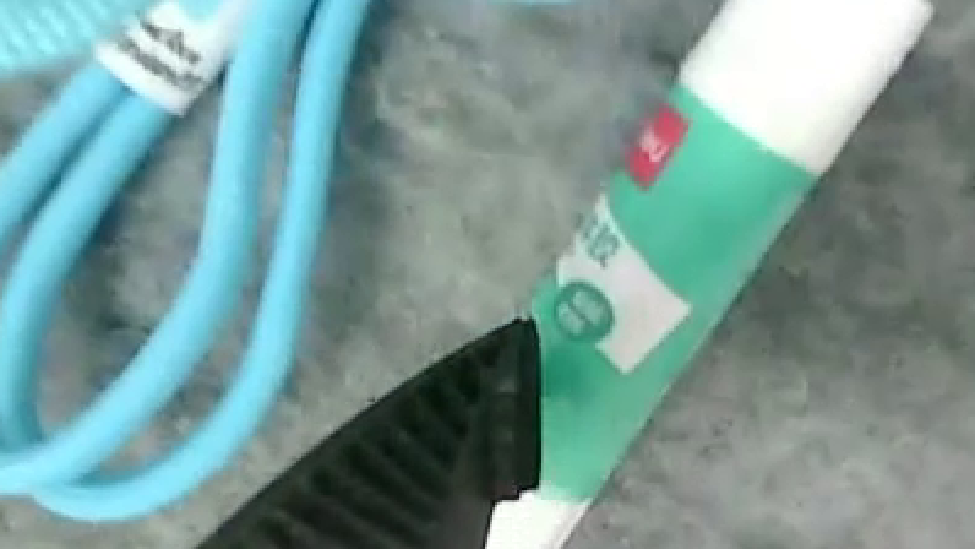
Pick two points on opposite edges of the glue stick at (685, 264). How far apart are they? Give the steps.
True span ≈ 2.1 cm
Opposite edges: (595, 204), (735, 298)
Span in pixels = √((735 − 595)² + (298 − 204)²) = 169 px
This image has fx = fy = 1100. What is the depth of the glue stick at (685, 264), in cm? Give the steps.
Depth = focal length × true span / span in pixels = 1100 × 2.1 / 169 = 13.7 cm
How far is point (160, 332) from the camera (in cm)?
13.6
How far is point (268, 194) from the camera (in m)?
0.142
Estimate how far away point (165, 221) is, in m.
0.145
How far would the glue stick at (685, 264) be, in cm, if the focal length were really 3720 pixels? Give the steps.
Depth = focal length × true span / span in pixels = 3720 × 2.1 / 169 = 46.2 cm
